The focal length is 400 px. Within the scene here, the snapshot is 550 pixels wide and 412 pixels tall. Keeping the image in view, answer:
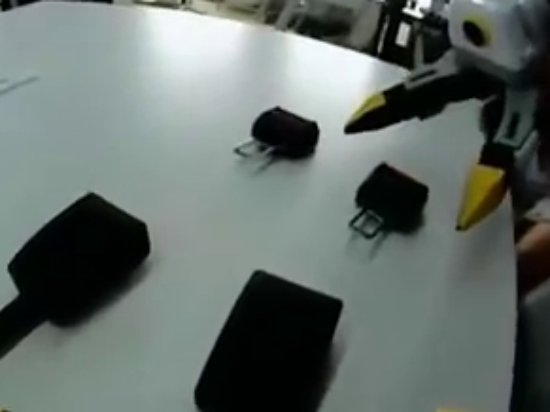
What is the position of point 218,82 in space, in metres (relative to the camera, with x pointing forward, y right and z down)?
(0.454, -0.064, -0.146)

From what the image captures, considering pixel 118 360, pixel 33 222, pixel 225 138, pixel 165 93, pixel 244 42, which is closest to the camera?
pixel 118 360

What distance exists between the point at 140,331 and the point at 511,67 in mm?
304

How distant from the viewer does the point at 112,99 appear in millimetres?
385

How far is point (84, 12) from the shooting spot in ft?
2.349

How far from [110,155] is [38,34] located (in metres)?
0.465

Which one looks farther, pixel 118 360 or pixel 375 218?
pixel 375 218

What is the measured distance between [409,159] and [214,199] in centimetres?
20.4

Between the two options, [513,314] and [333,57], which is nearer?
[513,314]

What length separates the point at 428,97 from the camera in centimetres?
31.2

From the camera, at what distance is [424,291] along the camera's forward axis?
24.4 cm

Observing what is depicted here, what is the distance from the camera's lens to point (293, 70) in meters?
0.524

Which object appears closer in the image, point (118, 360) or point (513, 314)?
point (118, 360)

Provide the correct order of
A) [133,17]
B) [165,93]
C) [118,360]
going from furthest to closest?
[133,17], [165,93], [118,360]

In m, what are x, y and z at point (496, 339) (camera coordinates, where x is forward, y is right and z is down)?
(0.221, 0.146, 0.082)

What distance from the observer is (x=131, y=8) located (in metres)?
0.751

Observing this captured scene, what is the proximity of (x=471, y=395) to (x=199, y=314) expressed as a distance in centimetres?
16.1

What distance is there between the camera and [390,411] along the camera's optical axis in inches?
6.94

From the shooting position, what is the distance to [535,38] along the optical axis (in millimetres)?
230

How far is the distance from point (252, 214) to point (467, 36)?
0.724ft

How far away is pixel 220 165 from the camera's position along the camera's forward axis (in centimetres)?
31.7

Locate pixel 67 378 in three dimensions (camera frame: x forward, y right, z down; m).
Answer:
(0.159, -0.097, 0.083)

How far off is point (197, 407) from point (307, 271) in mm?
110
